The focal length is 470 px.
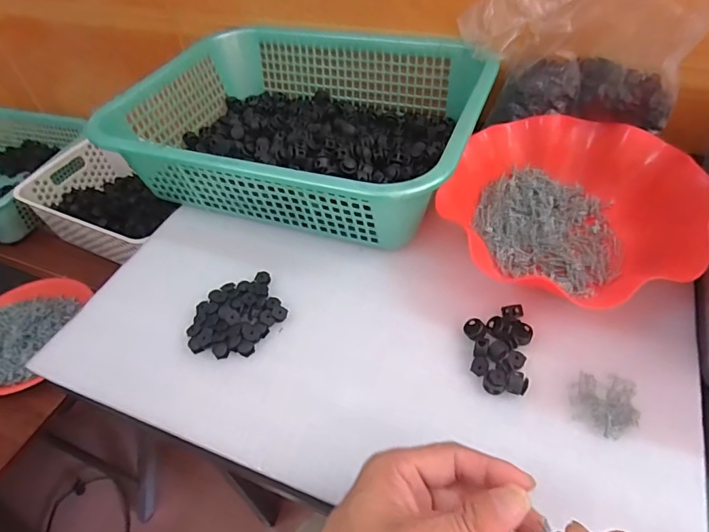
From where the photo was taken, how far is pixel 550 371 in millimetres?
364

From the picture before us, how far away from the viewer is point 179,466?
3.512 feet

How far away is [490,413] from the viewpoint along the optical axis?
0.357 meters

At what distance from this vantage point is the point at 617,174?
1.516ft

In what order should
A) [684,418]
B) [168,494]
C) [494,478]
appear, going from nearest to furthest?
[494,478] → [684,418] → [168,494]

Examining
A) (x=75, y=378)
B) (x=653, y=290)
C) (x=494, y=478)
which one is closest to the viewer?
(x=494, y=478)

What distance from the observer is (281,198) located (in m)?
0.458

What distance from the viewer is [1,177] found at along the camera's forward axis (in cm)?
101.7

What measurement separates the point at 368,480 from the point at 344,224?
245mm

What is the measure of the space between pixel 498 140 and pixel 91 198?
0.689 metres

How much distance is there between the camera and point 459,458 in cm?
26.5

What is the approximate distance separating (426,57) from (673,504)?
0.502m

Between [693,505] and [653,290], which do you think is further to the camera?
[653,290]

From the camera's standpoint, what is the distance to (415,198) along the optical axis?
1.271ft

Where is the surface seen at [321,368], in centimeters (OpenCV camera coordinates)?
(-2.9, 8.9, 41.5)

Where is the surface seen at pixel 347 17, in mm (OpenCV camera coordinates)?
(-9, -318, 605)

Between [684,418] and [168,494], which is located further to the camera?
[168,494]

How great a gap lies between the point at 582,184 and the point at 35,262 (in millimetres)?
876

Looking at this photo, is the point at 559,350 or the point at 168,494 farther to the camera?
the point at 168,494

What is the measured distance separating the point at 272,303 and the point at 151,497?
0.826m

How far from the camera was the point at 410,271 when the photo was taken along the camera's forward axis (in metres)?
0.450

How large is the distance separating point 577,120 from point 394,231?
0.734ft

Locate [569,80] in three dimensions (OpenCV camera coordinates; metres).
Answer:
(0.215, -0.185, 0.469)
